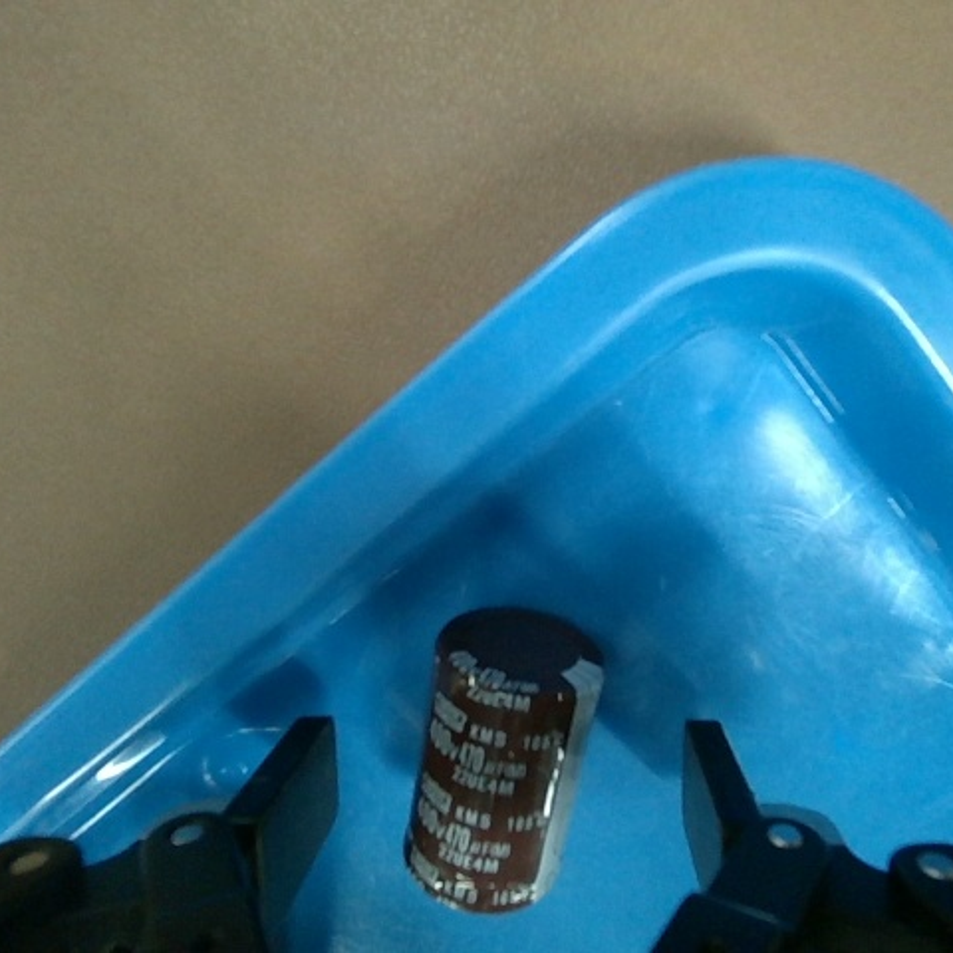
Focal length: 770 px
**The electrolytic capacitor at pixel (517,685): how wide?
(A) 3 centimeters
(B) 5 centimeters**
(A) 3 centimeters

**How far does the electrolytic capacitor at pixel (517,685) extend at its longest?
(A) 10 centimeters
(B) 3 centimeters
(C) 5 centimeters**
(C) 5 centimeters

